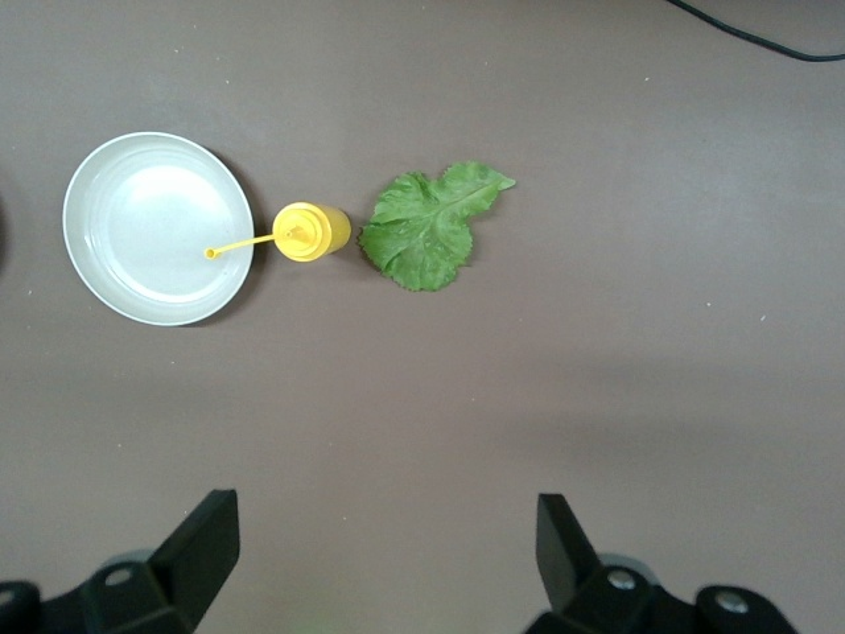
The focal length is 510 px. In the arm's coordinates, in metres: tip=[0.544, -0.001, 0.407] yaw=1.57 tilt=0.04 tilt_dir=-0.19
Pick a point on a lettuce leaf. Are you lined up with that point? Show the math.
Lettuce leaf: pixel (417, 238)
Spot straight below the gripper: (415, 316)
Error right in the picture ~ 0.004 m
Error up in the picture ~ 0.086 m
Picture right, in the arm's axes = (cos(yaw), sin(yaw)) = (cos(1.57), sin(1.57)) = (0.001, 1.000)
Picture up, in the arm's axes = (-sin(yaw), cos(yaw)) = (-1.000, 0.001)
Move = error right * picture right + error up * picture up = 0.004 * (0.001, 1.000) + 0.086 * (-1.000, 0.001) = (-0.086, 0.004) m
New position = tip + move = (0.544, -0.001) + (-0.086, 0.004) = (0.458, 0.003) m
Length of the move = sqrt((-0.086)**2 + 0.004**2) = 0.086 m
Lined up (within 0.02 m)? 0.086 >= 0.02, so no
